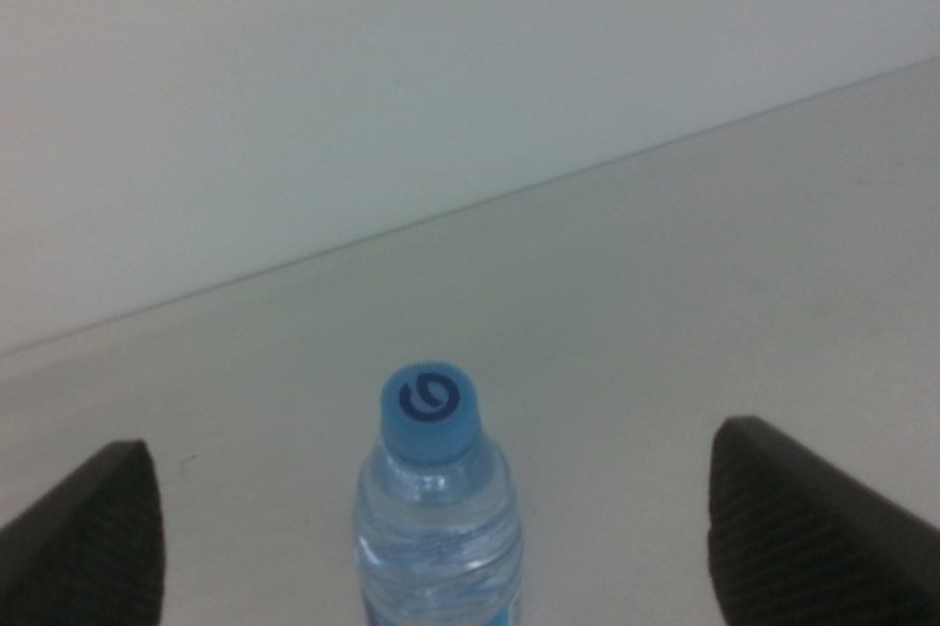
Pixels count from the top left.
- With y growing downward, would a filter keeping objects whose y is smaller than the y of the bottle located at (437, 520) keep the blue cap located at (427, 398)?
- yes
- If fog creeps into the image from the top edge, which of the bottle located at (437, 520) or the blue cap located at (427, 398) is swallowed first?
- the blue cap
